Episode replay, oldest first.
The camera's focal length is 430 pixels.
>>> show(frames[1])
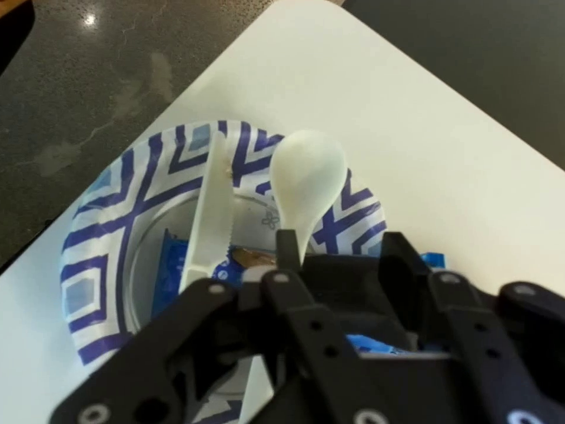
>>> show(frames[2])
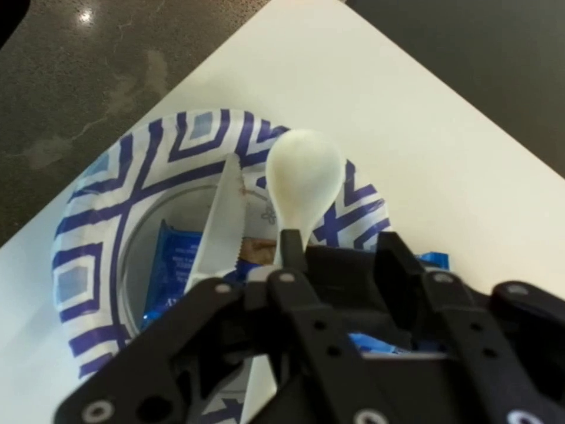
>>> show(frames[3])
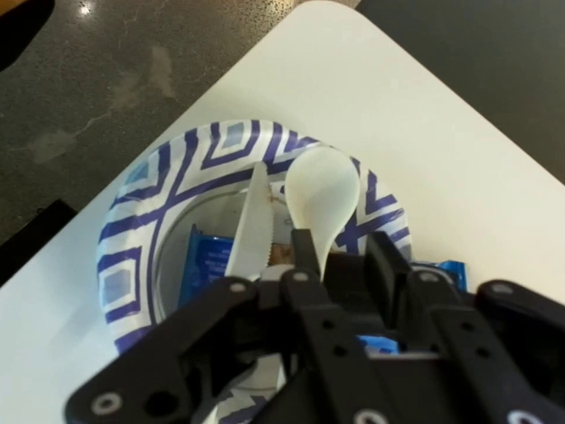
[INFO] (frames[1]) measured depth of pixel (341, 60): 30 centimeters.
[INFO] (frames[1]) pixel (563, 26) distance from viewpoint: 47 centimeters.
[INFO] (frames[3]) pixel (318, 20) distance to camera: 30 centimeters.
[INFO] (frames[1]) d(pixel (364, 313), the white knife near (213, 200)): 8 centimeters.
